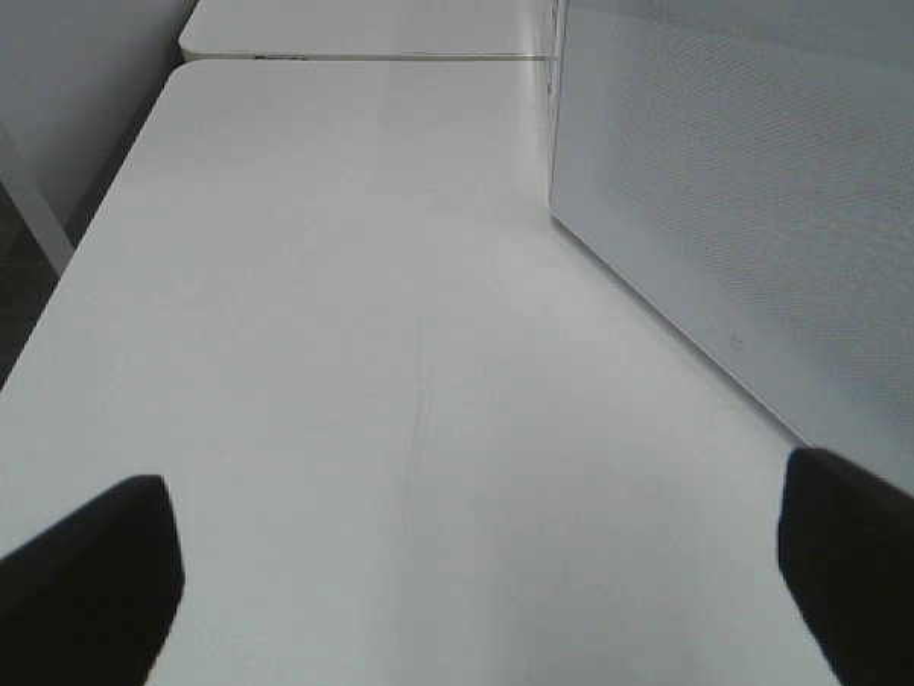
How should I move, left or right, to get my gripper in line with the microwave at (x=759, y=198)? Right.
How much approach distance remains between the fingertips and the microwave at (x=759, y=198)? 0.264 m more.
